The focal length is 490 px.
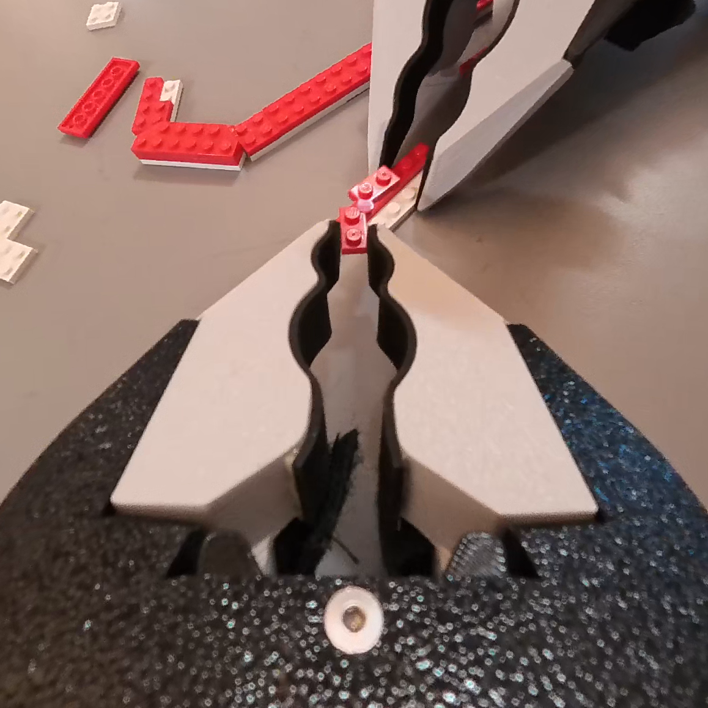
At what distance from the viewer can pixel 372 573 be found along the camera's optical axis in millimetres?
144

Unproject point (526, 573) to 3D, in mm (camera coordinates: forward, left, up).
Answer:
(64, -20, -25)

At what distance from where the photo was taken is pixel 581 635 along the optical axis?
0.05 m

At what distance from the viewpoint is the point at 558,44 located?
126 mm

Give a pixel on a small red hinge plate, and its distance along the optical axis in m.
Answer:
[353, 242], 0.140 m

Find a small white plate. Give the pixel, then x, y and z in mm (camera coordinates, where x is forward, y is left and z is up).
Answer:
(104, 15), at (241, 138, 186)

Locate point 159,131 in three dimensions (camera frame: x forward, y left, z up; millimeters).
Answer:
(196, 83, 96)

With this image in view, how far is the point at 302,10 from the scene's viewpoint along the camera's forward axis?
222 mm

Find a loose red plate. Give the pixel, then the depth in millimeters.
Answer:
(98,98), 218 millimeters

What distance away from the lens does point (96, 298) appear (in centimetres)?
18.8

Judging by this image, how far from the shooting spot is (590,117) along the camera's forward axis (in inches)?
6.91

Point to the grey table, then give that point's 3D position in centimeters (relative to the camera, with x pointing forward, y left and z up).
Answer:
(650, 263), at (15.6, -9.4, 3.0)

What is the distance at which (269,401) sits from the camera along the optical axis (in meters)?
0.08

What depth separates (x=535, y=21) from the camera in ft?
0.41
